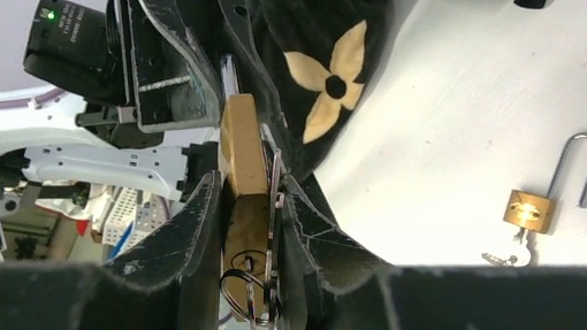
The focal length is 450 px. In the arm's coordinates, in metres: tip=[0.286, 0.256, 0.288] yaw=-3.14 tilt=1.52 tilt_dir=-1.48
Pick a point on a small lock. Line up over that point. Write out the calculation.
Small lock: at (528, 210)
Where the gripper would land: right of the picture
Error right in the picture ≈ -0.039 m
Error up in the picture ≈ 0.063 m
Picture right, in the arm's axes = (cos(yaw), sin(yaw)) = (cos(-3.14), sin(-3.14)) = (-1.000, -0.002)
Picture up, in the arm's axes = (-sin(yaw), cos(yaw)) = (0.002, -1.000)
Move = error right × picture right + error up × picture up = -0.039 × (-1.000, -0.002) + 0.063 × (0.002, -1.000) = (0.039, -0.063) m
New position = tip + move = (0.286, 0.256) + (0.039, -0.063) = (0.325, 0.193) m
Distance to move = √(0.039² + (-0.063)²) = 0.074 m
Lined up before moving (within 0.02 m)? 0.074 ≥ 0.02, so no
